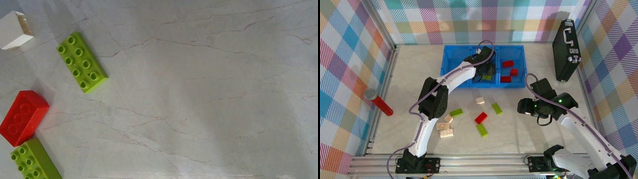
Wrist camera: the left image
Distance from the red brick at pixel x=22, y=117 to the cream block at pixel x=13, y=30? 10.3cm.
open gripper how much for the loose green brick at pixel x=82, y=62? 3.4cm.
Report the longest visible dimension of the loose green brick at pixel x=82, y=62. 6.2cm.
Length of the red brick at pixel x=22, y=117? 6.8cm.
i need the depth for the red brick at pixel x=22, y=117 27.1cm.
